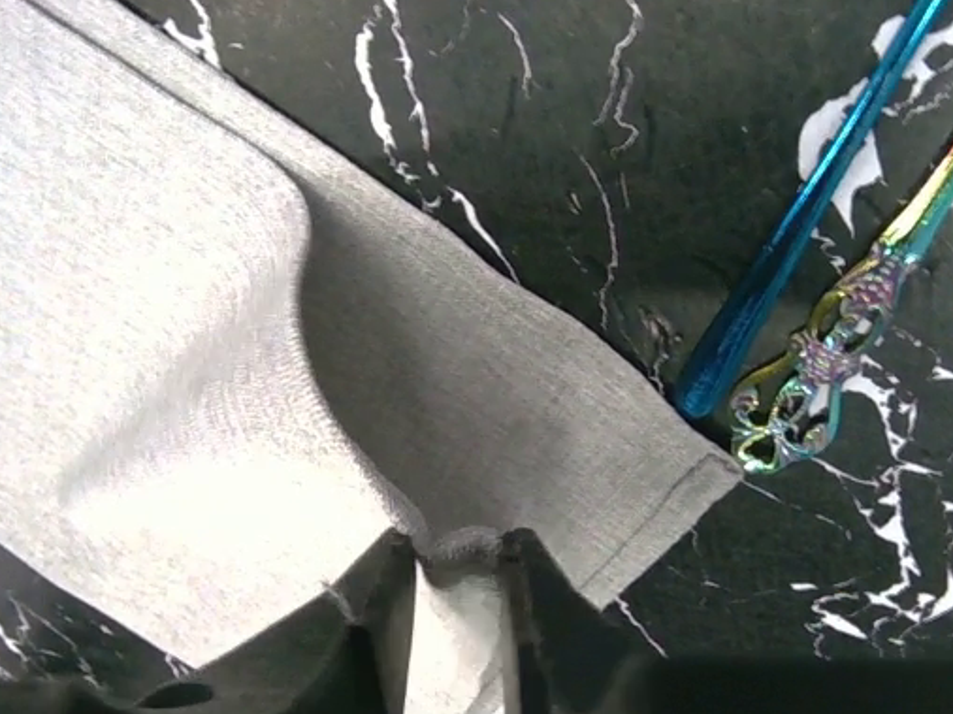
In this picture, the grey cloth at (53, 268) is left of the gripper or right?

Left.

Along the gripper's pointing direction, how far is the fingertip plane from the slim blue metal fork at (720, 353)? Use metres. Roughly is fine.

0.06 metres.

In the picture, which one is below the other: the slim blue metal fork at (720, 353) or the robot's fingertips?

The robot's fingertips.

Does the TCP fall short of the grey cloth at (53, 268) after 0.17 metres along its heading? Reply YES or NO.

NO.

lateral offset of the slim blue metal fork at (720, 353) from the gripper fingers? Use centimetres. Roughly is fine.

6 centimetres to the right.

